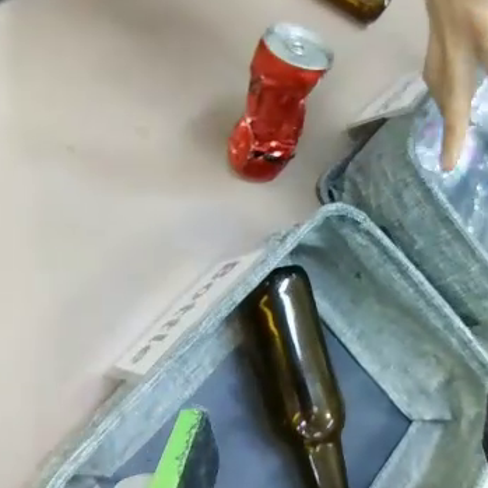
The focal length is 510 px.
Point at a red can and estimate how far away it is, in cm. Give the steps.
Location: (276, 104)
Endpoints: (248, 92), (303, 115)
Apparent size = sqrt((303 - 248)^2 + (115 - 92)^2) = 60 px
Real size: about 4.3 cm
Depth = focal length * real size / apparent size = 510 * 4.3 / 60 = 36.5 cm
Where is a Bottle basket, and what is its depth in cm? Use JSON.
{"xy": [385, 341], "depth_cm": 40.3}
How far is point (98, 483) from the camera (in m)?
0.290
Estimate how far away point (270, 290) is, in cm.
33.3
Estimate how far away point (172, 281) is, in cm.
36.5
